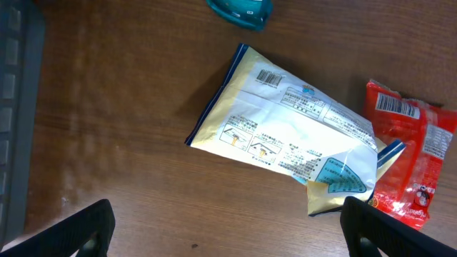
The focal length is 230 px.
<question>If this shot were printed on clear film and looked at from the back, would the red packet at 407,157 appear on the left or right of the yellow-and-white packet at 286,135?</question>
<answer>left</answer>
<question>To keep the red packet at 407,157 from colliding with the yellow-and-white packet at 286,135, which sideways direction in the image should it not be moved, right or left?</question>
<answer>left</answer>
